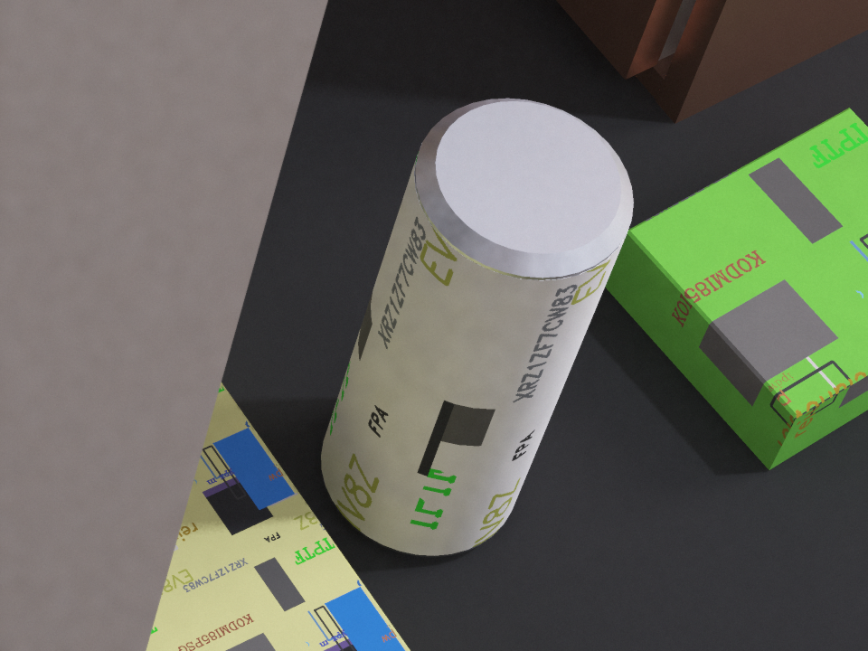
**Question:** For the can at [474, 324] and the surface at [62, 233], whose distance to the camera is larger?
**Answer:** can at [474, 324]

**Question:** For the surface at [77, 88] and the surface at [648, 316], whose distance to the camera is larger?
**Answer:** surface at [648, 316]

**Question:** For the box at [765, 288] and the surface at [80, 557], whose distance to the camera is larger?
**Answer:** box at [765, 288]

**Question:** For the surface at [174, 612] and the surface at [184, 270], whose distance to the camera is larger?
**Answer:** surface at [174, 612]

